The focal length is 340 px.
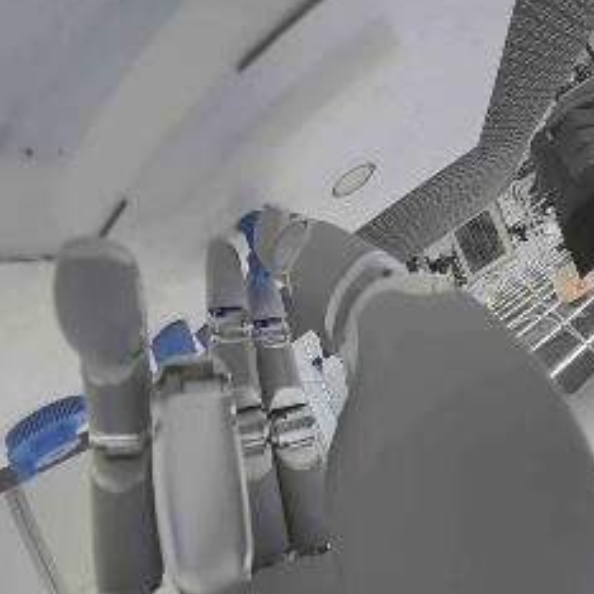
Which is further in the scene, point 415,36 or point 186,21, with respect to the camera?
point 415,36

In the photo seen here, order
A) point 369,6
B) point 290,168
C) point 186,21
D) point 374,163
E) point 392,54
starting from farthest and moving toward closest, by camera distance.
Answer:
1. point 374,163
2. point 290,168
3. point 392,54
4. point 369,6
5. point 186,21

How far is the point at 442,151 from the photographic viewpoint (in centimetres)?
19.5

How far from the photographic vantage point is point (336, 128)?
4.52 inches

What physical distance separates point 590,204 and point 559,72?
299.7 cm

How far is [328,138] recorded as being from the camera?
0.117 m

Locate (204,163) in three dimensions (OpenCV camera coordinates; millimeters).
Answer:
(-26, -29, 91)

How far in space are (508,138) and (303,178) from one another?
0.223 m

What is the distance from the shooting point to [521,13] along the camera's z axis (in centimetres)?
10.5

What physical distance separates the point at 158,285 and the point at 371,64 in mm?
103

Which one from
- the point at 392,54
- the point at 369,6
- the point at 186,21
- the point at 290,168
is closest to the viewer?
the point at 186,21

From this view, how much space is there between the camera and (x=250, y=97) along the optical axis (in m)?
0.079

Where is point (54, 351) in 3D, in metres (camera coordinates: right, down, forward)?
(-0.105, 0.016, 0.129)

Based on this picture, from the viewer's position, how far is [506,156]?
0.296 meters

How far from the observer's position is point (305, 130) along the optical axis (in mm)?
106

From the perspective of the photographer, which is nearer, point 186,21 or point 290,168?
point 186,21

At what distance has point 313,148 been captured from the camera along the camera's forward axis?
11.7 centimetres

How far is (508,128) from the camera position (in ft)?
0.733

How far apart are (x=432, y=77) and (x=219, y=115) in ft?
0.284

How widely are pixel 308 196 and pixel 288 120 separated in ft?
0.171

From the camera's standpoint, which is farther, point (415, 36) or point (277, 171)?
point (277, 171)

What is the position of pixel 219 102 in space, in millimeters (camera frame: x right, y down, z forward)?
(-18, -35, 74)

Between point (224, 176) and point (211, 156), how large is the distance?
0.012 meters
